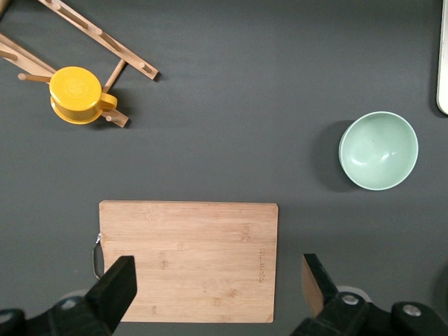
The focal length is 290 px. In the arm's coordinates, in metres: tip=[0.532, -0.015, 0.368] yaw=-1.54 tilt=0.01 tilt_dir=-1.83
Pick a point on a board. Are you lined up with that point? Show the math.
Board: pixel (188, 259)
Spot straight below the gripper: (230, 180)
Gap right in the image ≈ -0.083 m
Gap up in the image ≈ -0.149 m
Image right, in the arm's axes = (cos(yaw), sin(yaw)) = (cos(-1.54), sin(-1.54)) = (0.031, -1.000)
Image up, in the arm's axes = (-sin(yaw), cos(yaw)) = (1.000, 0.031)
Move = gap right · image right + gap up · image up = -0.083 · (0.031, -1.000) + (-0.149) · (1.000, 0.031) = (-0.152, 0.078) m
Goal = tip + move = (0.532, -0.015) + (-0.152, 0.078) = (0.380, 0.063) m
Distance to move = √((-0.152)² + 0.078²) = 0.171 m
Lined up (within 0.02 m)? 0.171 ≥ 0.02, so no
